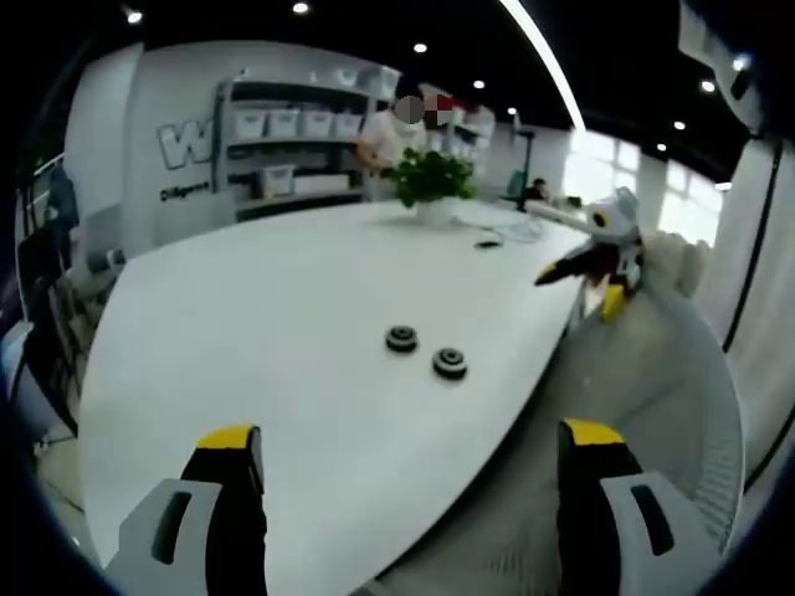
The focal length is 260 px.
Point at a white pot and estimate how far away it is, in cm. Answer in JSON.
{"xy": [437, 214], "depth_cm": 97.0}
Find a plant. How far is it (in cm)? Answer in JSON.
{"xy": [429, 176], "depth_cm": 87.1}
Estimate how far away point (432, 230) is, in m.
0.957
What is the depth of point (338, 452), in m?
0.209
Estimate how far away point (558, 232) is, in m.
1.359
